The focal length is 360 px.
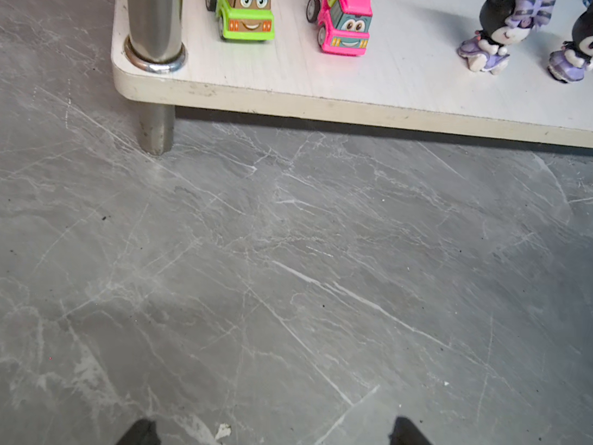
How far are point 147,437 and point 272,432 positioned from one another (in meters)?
0.115

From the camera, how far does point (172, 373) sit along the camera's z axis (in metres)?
0.178

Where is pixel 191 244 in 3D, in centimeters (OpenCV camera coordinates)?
(-6.3, 1.2, 21.3)

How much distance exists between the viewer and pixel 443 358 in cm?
23.3

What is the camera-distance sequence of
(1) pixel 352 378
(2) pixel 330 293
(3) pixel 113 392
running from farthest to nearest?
(2) pixel 330 293 > (1) pixel 352 378 > (3) pixel 113 392

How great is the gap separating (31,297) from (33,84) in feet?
0.450

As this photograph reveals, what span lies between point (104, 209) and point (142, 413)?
4.19 inches

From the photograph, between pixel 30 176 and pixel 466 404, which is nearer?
pixel 30 176

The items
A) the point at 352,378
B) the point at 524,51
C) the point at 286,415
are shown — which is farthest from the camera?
the point at 524,51

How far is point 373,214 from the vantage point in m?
0.270

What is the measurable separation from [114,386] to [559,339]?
29.4cm

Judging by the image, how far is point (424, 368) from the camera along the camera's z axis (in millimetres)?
226

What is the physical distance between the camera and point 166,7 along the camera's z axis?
0.533 ft

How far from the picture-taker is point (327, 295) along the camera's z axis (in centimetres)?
22.7

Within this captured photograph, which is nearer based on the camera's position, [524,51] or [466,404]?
[466,404]

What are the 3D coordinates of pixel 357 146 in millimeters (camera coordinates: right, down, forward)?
(47, -57, 298)

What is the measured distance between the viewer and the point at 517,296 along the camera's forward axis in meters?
0.279

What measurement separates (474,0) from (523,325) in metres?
0.261

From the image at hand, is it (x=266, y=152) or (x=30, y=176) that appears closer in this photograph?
(x=30, y=176)

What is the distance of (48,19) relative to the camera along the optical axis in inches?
10.13

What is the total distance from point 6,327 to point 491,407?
0.887ft

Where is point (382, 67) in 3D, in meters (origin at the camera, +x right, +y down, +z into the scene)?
(0.055, -0.094, 0.243)

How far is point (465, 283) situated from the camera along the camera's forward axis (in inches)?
10.56
